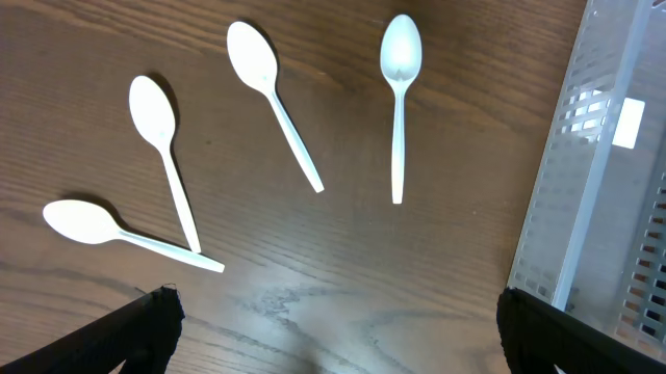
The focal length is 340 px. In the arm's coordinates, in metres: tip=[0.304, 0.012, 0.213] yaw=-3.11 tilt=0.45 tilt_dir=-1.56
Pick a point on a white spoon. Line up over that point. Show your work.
White spoon: pixel (153, 118)
Where the gripper would land: (332, 221)
Error right in the image ~ -0.165 m
Error up in the image ~ 0.092 m
Image right, in the arm's axes = (cos(yaw), sin(yaw)) = (cos(-3.11), sin(-3.11)) = (-1.000, -0.032)
Image up, in the arm's axes = (-sin(yaw), cos(yaw)) = (0.032, -1.000)
Move = error right * image right + error up * image up = -0.165 * (-1.000, -0.032) + 0.092 * (0.032, -1.000) = (0.168, -0.087) m
Goal = tip + move = (0.304, 0.012) + (0.168, -0.087) = (0.472, -0.075) m
Distance to move = sqrt(0.168**2 + (-0.087)**2) = 0.189 m
Already lined up (within 0.02 m)? 0.189 >= 0.02, so no
